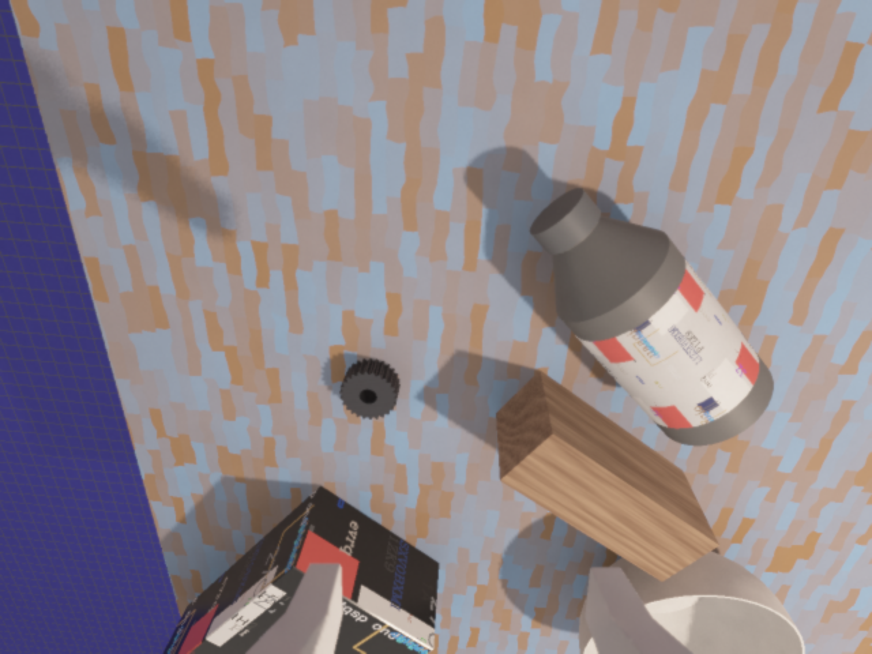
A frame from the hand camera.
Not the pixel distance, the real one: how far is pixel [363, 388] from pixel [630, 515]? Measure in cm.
16.6

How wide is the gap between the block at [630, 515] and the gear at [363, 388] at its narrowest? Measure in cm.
6.3

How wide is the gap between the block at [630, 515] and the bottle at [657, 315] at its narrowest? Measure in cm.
2.6

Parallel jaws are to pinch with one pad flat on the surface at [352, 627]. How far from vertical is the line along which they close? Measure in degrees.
0

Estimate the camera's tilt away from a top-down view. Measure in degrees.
28

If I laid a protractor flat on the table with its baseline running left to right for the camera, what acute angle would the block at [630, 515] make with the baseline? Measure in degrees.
37

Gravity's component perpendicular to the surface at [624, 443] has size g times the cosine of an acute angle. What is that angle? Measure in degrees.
90

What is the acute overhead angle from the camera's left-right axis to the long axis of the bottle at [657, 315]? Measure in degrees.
47

